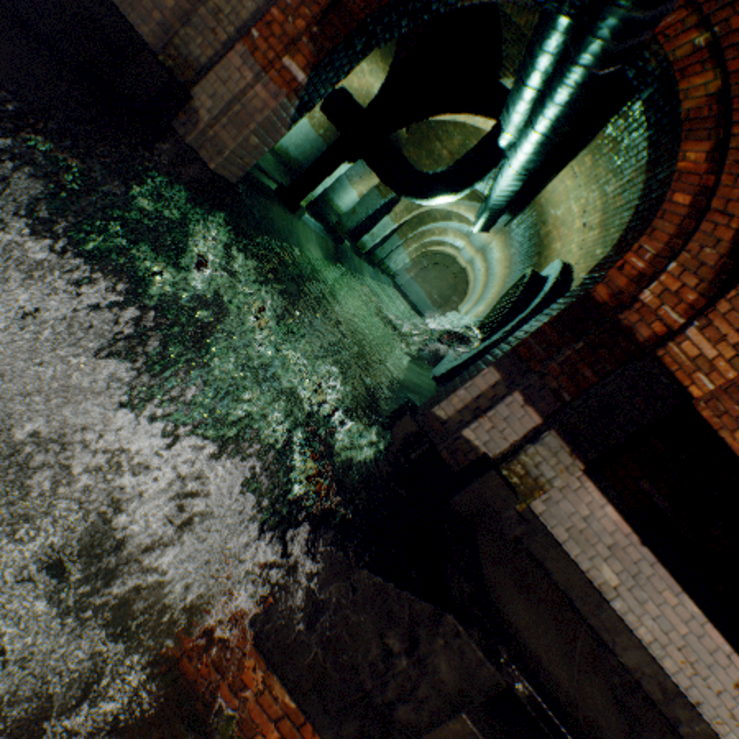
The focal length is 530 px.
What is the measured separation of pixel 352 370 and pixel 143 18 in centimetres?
445

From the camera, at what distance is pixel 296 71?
15.8 feet

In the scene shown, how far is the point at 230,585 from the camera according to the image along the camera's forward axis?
2886mm

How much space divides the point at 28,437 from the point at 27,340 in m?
0.63

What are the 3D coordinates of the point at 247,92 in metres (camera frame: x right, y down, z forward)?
(-1.20, -2.70, 4.84)

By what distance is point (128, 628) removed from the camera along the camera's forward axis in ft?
9.46

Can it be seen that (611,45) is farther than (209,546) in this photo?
Yes

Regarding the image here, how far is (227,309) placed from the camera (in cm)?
453

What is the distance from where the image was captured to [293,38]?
4.63m

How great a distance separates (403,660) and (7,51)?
414cm

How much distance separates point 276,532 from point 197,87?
425 cm

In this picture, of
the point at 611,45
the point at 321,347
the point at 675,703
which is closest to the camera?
the point at 611,45

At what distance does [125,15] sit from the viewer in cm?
484

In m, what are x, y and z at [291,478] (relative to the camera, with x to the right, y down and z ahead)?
(-0.47, 0.62, 3.06)

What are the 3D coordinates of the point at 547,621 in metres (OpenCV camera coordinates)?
(1.39, 2.01, 4.58)

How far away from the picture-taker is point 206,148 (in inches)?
196

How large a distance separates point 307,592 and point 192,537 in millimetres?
689

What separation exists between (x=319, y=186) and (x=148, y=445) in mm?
7994

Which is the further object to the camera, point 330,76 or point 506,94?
point 506,94

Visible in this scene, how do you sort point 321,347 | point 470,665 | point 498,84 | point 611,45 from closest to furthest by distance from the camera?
point 470,665 < point 611,45 < point 321,347 < point 498,84

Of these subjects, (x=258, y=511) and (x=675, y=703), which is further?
(x=675, y=703)

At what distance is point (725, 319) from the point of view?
174 inches

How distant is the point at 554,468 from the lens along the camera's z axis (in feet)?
15.7
